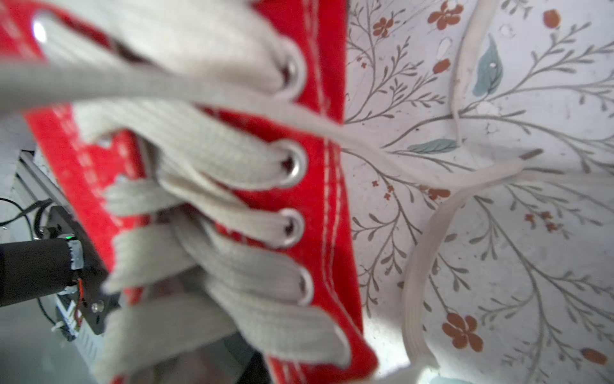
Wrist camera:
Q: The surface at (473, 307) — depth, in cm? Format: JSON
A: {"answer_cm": 11.5}
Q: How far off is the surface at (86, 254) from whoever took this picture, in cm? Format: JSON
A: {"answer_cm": 26.1}
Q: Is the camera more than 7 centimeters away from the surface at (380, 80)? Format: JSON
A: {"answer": true}
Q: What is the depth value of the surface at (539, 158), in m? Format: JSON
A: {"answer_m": 0.108}
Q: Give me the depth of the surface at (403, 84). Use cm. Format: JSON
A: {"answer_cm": 13.7}
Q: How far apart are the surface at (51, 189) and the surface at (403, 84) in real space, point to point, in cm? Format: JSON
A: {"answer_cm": 50.5}
